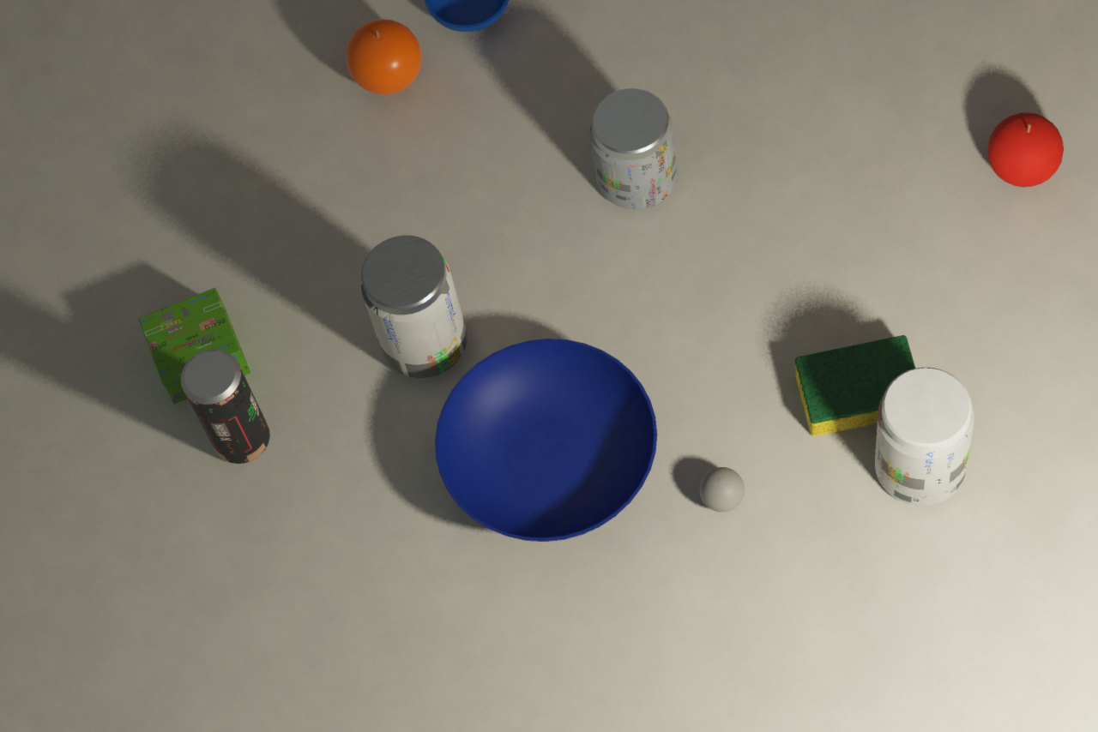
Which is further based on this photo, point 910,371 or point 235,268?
point 235,268

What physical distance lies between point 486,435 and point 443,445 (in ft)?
0.169

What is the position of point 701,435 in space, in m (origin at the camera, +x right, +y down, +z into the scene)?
(0.137, 0.062, 2.117)

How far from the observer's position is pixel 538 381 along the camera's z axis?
2139mm

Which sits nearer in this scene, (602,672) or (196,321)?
(602,672)

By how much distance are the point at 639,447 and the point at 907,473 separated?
24.2 centimetres

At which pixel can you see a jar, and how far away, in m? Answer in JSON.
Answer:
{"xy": [413, 306], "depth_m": 2.051}

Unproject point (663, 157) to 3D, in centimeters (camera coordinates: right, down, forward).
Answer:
(10.5, -19.2, 216.4)

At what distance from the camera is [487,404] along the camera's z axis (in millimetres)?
2131

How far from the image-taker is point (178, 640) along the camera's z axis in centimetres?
207.6

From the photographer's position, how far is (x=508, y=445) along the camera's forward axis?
2127 mm

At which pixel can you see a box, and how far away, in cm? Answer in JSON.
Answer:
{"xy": [189, 337], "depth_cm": 216.1}

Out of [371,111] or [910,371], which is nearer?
[910,371]

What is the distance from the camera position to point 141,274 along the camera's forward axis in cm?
225.0

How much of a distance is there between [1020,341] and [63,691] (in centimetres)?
90.9

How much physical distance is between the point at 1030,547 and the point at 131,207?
914 millimetres

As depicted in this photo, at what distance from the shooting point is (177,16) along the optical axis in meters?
2.384

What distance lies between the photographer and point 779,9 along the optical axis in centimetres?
231.7

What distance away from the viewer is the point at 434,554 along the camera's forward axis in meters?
2.090
